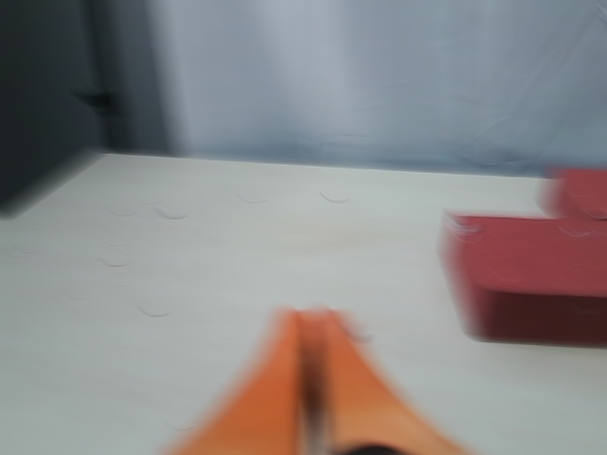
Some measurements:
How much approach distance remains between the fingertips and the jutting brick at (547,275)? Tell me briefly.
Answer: 24.5 cm or so.
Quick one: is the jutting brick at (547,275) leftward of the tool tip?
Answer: No.
